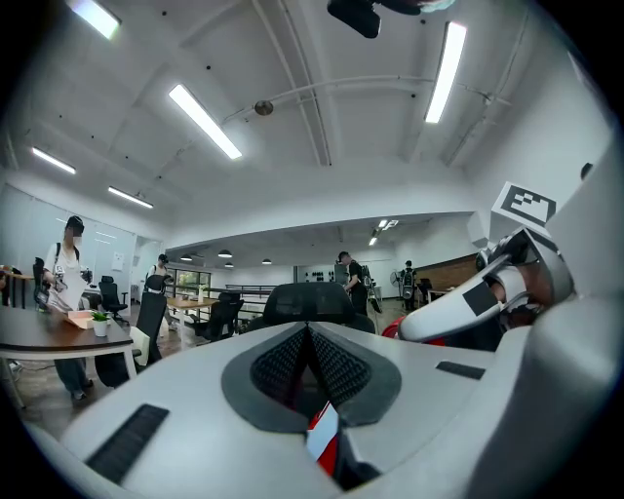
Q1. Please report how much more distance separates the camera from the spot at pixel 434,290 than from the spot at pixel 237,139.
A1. 0.83 meters

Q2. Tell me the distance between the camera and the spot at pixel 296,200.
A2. 2.75 meters

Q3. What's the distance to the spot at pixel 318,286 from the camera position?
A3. 0.60 meters

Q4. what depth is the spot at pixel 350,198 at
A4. 2.49 meters

